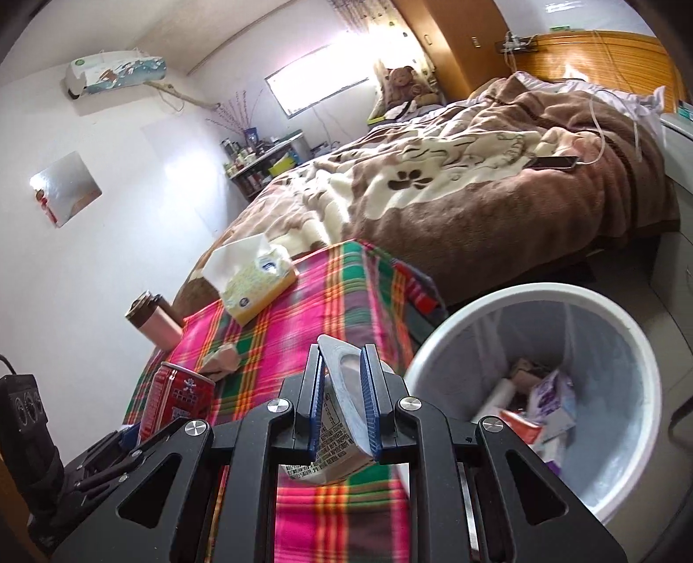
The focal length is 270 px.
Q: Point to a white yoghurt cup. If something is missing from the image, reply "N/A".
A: column 334, row 434
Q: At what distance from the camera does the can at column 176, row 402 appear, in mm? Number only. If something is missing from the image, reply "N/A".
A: 152
